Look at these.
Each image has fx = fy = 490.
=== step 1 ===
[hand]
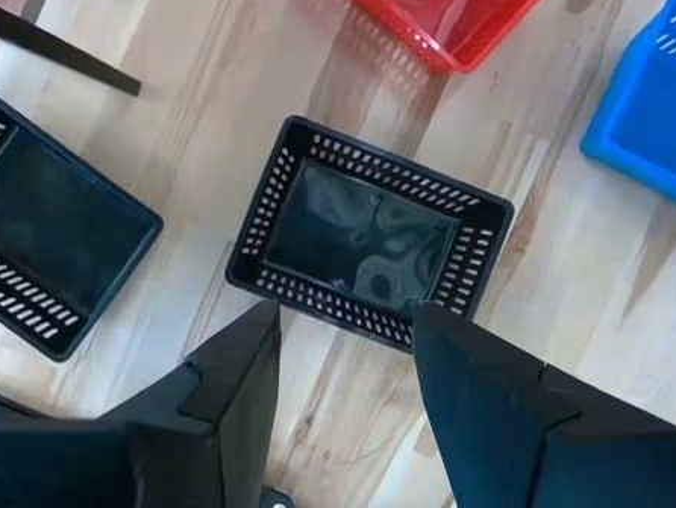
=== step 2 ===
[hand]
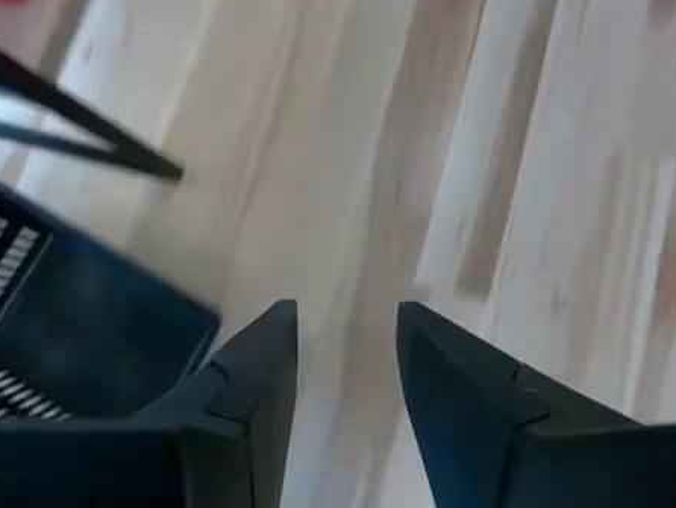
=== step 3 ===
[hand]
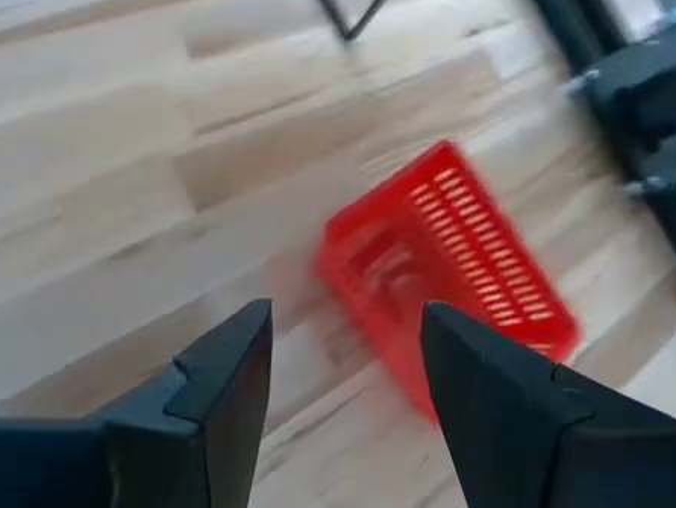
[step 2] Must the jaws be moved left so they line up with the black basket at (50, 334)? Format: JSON {"estimate": true}
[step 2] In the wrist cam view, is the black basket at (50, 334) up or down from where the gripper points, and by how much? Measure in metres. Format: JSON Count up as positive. {"up_m": -0.10}
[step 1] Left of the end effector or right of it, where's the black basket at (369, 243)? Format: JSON {"estimate": "right"}
